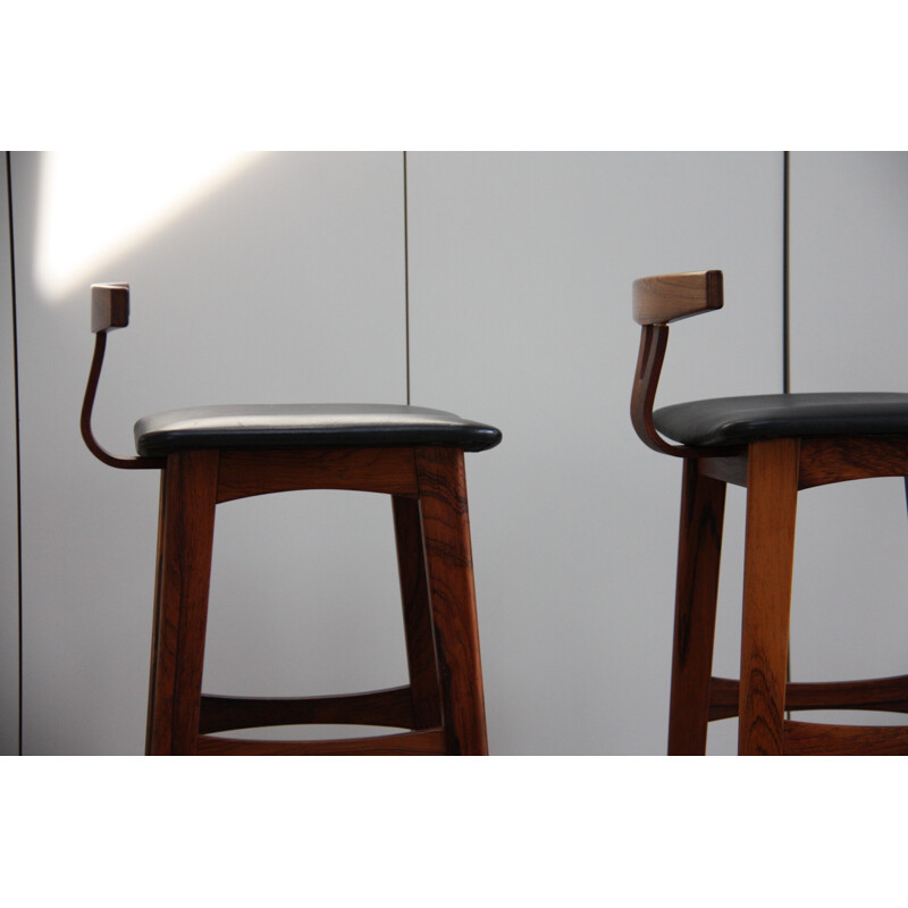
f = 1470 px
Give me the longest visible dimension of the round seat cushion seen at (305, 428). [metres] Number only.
0.39
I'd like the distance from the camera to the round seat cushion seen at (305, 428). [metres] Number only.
1.56
